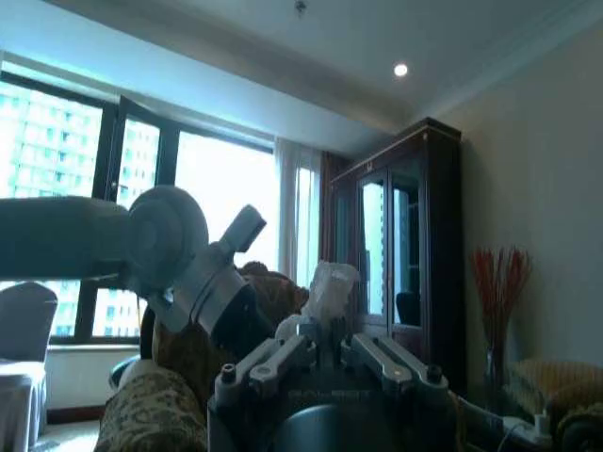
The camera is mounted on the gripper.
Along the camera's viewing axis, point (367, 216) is 3.21 m out.
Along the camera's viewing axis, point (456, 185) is 2.64 m out.
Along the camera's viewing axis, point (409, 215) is 2.69 m out.
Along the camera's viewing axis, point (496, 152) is 2.45 m out.
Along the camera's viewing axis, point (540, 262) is 2.10 m out.
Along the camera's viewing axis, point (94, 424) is 2.66 m out.
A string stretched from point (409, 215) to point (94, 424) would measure 3.08 m.
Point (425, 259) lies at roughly 2.40 m from the camera.
